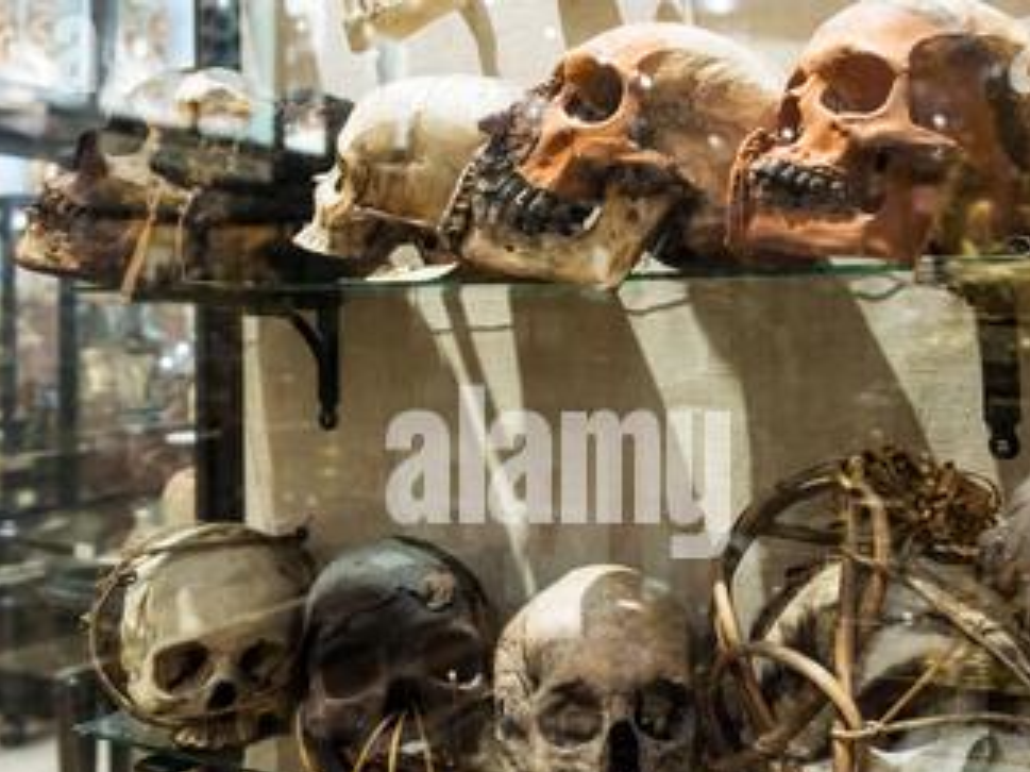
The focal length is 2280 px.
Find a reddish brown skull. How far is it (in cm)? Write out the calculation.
Pixel: (613, 157)
Opposite edges: (463, 256), (760, 62)
Apparent span = √((760 − 463)² + (256 − 62)²) = 355 px
Actual span ≈ 19.1 cm
Depth = focal length × actual span / apparent span = 2280 × 19.1 / 355 = 122.7 cm
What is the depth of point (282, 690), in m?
1.401
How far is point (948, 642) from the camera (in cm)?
118.9
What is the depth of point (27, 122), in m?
1.538
